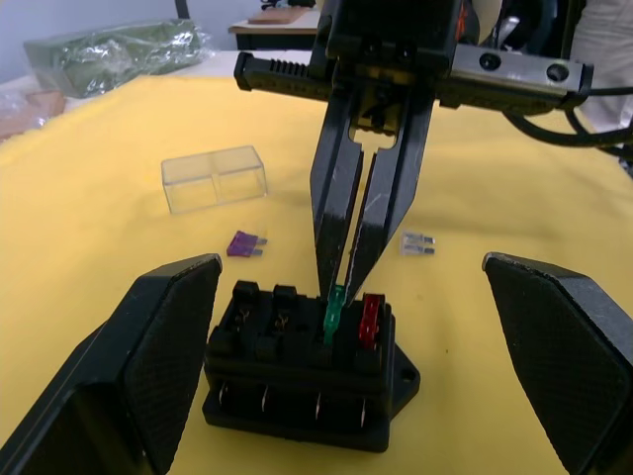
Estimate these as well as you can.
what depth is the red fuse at 128 millimeters
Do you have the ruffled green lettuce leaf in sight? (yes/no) no
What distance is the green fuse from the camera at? 128 millimeters
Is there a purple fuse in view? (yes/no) yes
